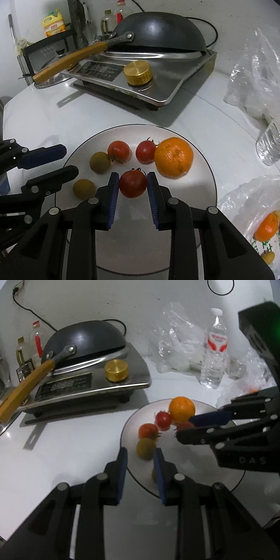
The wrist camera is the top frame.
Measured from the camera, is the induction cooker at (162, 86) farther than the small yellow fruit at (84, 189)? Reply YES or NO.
YES.
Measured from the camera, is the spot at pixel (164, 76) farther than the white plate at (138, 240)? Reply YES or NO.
YES.
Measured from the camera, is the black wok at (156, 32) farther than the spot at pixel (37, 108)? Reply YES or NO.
NO.
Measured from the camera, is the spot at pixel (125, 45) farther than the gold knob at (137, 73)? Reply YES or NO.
YES.
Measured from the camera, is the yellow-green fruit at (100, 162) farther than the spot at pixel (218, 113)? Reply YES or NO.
NO.
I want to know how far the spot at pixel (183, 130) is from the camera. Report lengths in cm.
21
